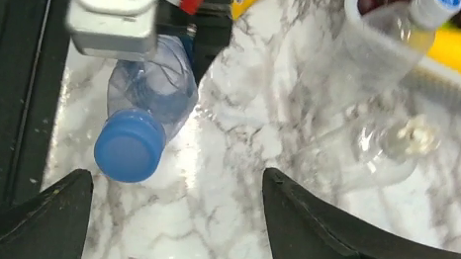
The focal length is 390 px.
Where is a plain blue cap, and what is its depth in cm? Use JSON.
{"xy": [131, 142], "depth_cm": 18.3}
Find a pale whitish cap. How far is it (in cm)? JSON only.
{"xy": [438, 2], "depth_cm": 31.1}
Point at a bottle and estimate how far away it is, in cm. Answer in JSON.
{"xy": [152, 93], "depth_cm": 22.7}
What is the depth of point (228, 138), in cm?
47.5
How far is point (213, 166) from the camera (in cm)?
46.4
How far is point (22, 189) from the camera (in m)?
0.429
